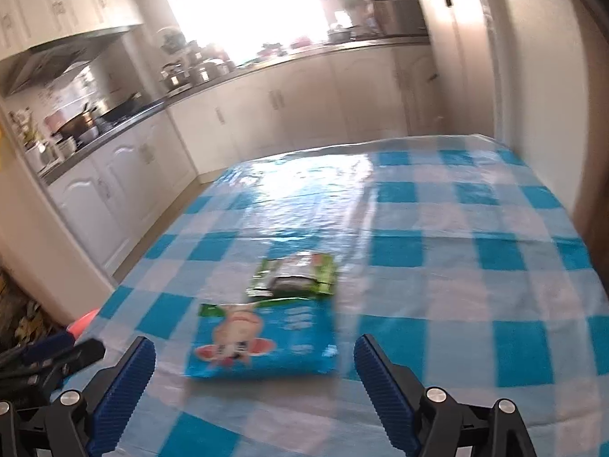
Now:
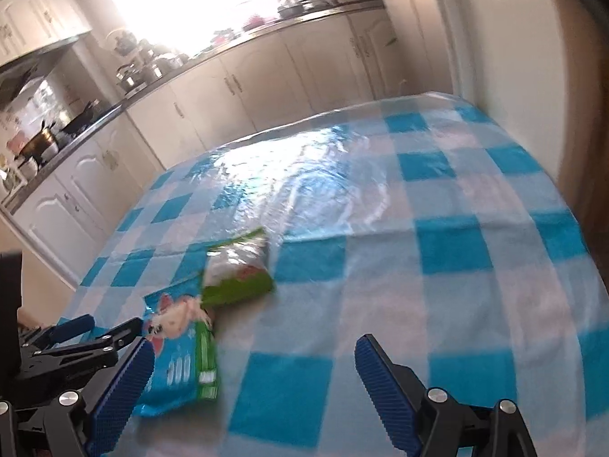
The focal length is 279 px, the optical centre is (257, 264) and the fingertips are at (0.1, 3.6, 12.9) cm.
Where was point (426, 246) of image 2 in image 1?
[481, 251]
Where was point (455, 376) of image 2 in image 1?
[509, 333]
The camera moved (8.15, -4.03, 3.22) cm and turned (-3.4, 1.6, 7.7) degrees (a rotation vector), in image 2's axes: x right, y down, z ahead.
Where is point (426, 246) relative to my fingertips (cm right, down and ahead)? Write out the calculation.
Same point in image 1: (481, 251)
Lens distortion: too large to triangulate
Depth by eye ≈ 17.4 cm
Right of the camera ≈ 12.2 cm
Down from the camera ≈ -1.3 cm
From the fingertips = (right, down, depth) − fingertips = (12.2, -1.3, 17.4) − (0.1, 3.6, 12.9) = (12.1, -4.9, 4.5) cm
Between the fingers? no
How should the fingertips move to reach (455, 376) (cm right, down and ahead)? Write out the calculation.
Same point in image 1: (509, 333)
Lens distortion: too large to triangulate
Depth by eye ≈ 11.3 cm
Right of the camera ≈ 10.7 cm
Down from the camera ≈ 6.0 cm
From the fingertips = (right, down, depth) − fingertips = (10.7, 6.0, 11.3) − (0.1, 3.6, 12.9) = (10.6, 2.4, -1.6) cm
Between the fingers? no
